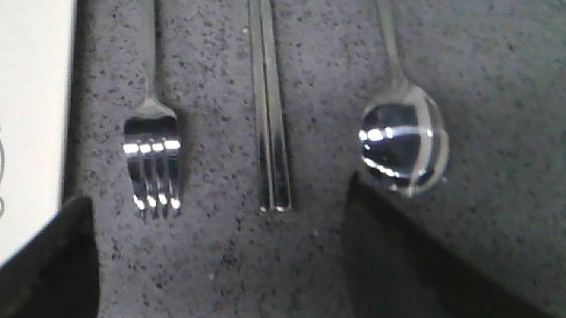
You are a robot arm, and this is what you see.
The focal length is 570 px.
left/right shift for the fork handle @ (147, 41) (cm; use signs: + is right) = -3.5
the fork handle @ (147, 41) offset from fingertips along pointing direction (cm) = 17.0
